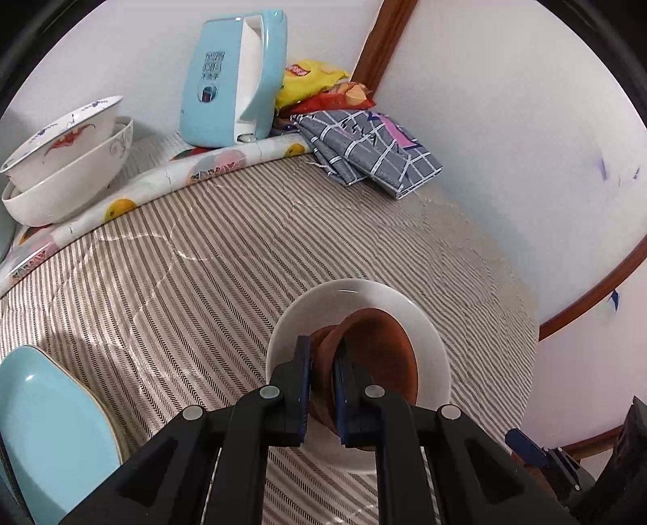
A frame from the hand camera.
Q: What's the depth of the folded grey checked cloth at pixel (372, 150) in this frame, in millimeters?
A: 319 mm.
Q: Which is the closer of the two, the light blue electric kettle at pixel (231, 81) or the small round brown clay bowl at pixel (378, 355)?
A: The small round brown clay bowl.
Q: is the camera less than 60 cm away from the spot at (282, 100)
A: Yes.
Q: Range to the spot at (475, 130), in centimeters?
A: 42 cm.
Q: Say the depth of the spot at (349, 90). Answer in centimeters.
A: 35 cm.
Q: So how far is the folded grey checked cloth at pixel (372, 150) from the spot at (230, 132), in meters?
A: 0.20 m.
